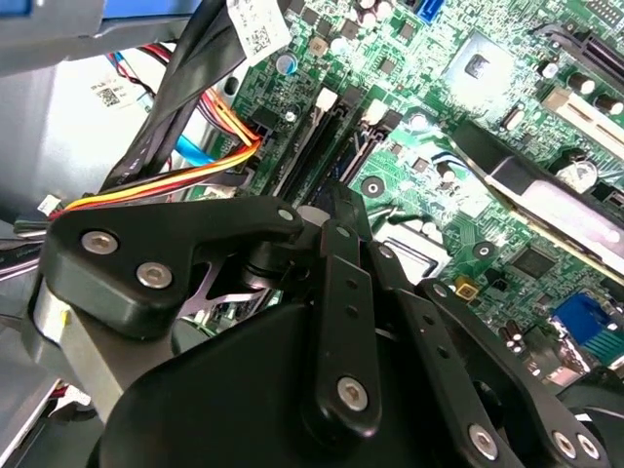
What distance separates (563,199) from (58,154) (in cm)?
24.3

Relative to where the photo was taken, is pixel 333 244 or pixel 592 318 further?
pixel 592 318

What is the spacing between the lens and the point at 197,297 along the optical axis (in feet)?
0.316

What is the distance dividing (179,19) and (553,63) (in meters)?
0.151

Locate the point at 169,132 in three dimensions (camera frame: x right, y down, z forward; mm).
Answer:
(-52, -36, 140)

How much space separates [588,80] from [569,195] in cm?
7.2

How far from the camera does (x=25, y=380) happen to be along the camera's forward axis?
160mm

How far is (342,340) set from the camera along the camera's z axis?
0.073 meters

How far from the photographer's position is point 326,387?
2.42 inches

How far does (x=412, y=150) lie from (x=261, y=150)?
2.92 inches

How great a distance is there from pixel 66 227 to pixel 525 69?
183 millimetres

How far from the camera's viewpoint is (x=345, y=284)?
0.091m

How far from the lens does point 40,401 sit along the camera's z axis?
6.18 inches

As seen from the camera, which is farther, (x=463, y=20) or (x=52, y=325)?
(x=463, y=20)

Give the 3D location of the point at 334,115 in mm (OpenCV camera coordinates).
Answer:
(10, -50, 167)

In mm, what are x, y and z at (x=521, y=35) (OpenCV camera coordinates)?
(88, -83, 160)

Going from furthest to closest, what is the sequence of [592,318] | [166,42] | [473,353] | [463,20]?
[592,318], [463,20], [166,42], [473,353]

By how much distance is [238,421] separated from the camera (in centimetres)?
5.8

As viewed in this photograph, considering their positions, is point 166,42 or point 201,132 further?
point 201,132

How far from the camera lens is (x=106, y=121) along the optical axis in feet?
0.668

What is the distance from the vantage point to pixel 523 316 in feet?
0.787

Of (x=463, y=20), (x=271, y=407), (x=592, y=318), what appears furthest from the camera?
(x=592, y=318)

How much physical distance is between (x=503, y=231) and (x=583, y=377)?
0.082 meters
